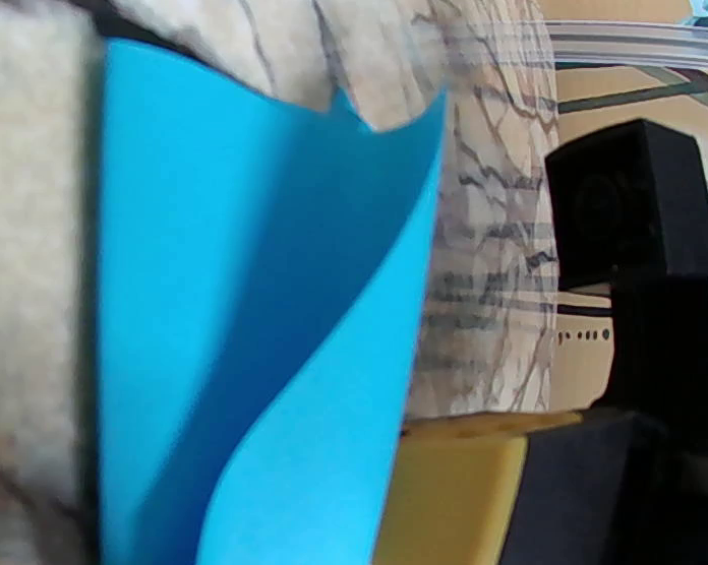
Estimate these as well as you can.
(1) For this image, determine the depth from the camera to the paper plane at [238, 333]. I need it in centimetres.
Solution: 8.5
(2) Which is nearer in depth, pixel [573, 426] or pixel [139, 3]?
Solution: pixel [139, 3]
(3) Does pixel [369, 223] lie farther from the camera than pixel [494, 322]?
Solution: No.
